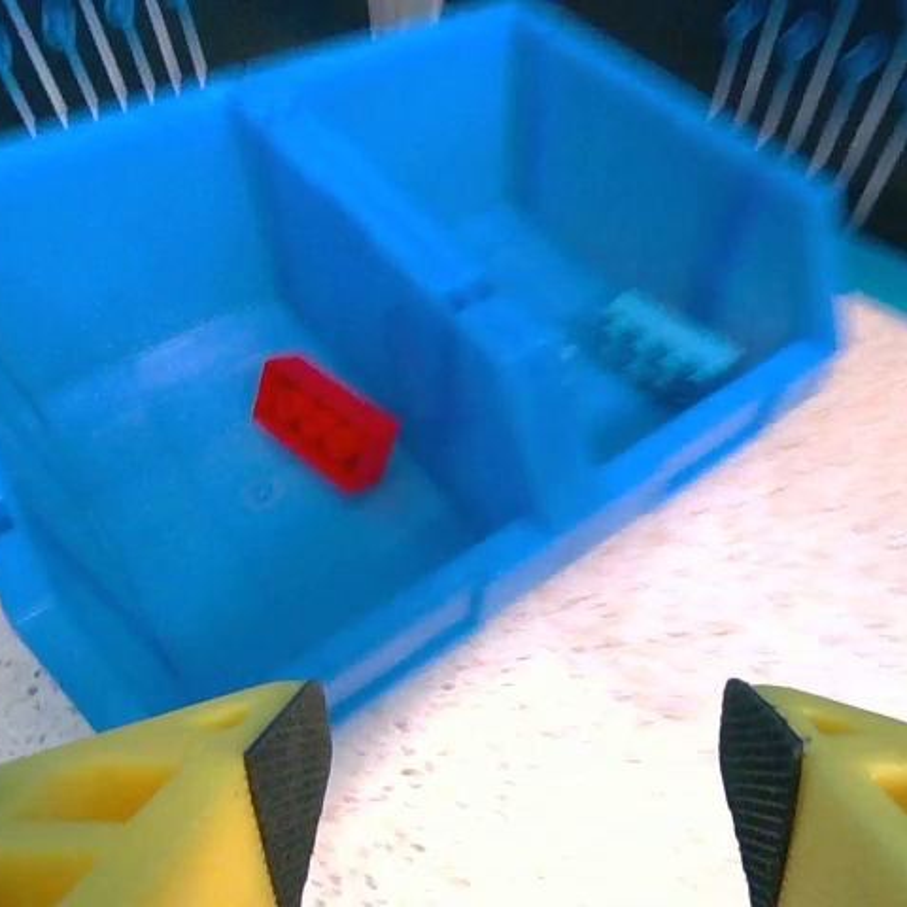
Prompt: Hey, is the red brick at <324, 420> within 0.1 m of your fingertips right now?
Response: No.

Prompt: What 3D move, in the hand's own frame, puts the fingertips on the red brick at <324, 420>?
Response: Left: 0.086 m, down: 0.057 m and forward: 0.215 m.

